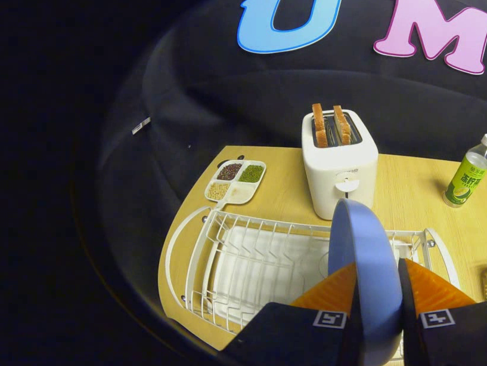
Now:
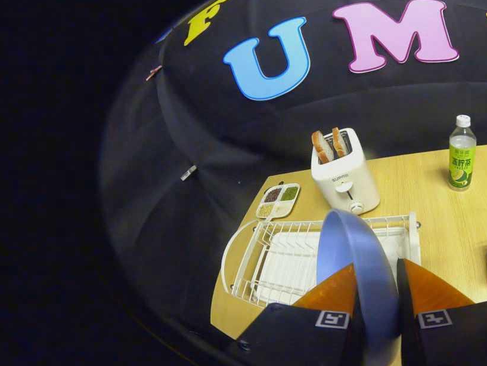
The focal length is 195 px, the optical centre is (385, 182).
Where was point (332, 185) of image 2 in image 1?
[331, 180]
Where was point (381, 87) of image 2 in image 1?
[395, 76]
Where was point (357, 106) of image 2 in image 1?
[361, 88]
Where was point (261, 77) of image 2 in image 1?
[268, 28]
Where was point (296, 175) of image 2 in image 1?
[262, 151]
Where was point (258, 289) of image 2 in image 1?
[214, 302]
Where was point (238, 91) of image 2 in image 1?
[233, 36]
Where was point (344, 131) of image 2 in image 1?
[346, 112]
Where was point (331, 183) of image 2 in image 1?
[330, 176]
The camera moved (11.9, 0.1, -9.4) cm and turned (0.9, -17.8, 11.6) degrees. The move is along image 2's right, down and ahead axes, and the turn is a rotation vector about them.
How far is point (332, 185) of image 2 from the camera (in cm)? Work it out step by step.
In image 1: (331, 180)
Lens distortion: small
With the camera's turn undone = (331, 180) rotated by (-0.9, 17.8, -11.6) degrees = (393, 188)
Shift in x = 393 - 332 = 61 px
Pixels from centre = 393 - 385 = 8 px
Depth = (focal length * move right - pixels from centre * move ahead) / shift = (195 * 11.9 - 8 * (-9.4)) / 61 = (2320.5 - (-75.2)) / 61 = 2395.7 / 61 = 39.3 cm
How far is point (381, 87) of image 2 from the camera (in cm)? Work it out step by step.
In image 1: (395, 76)
Lens distortion: too large to triangulate
Estimated depth ~ 54.1 cm
